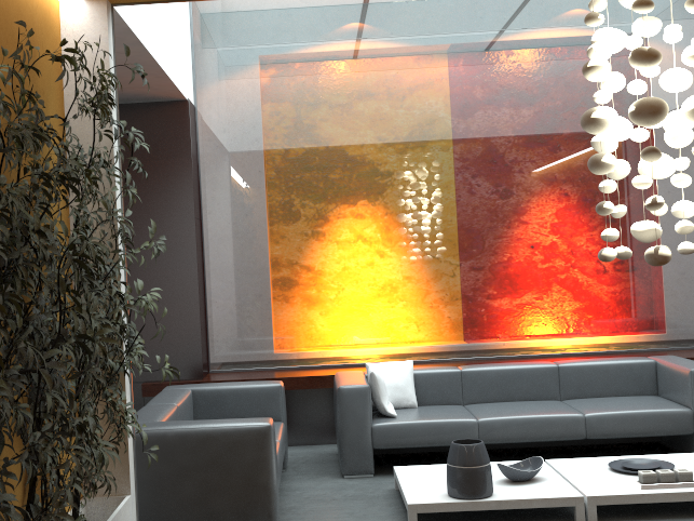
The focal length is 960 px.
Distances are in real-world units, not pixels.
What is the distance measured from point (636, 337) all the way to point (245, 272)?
353cm

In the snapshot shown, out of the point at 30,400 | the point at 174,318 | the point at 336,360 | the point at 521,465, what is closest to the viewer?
the point at 30,400

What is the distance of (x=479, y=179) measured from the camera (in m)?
8.69

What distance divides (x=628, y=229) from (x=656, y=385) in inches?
65.3

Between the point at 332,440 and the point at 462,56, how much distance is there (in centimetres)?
359

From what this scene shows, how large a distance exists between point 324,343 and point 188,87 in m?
2.57

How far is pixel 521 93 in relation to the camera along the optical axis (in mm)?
8703

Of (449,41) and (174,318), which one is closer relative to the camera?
(174,318)

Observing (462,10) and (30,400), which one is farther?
(462,10)

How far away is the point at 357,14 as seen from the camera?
8649 mm

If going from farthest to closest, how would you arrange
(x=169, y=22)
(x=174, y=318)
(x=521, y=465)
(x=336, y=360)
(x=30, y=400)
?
1. (x=336, y=360)
2. (x=174, y=318)
3. (x=169, y=22)
4. (x=521, y=465)
5. (x=30, y=400)

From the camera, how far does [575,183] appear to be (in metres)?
8.71

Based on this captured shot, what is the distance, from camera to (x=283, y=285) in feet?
28.3

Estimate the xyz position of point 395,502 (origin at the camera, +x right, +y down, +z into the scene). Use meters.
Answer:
(0.31, 1.54, 6.18)

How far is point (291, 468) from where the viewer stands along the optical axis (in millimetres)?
7288

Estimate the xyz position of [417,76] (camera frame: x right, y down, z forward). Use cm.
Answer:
(63, -166, 867)

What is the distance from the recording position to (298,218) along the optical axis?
28.3 ft

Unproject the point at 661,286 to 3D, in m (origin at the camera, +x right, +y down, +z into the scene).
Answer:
(2.79, 0.23, 8.74)

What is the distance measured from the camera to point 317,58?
8634 mm

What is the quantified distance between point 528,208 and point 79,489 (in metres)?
6.49

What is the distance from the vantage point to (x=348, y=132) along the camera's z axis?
8.65 metres

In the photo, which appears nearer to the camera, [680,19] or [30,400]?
[30,400]

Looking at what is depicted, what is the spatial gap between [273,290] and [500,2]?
3295 millimetres
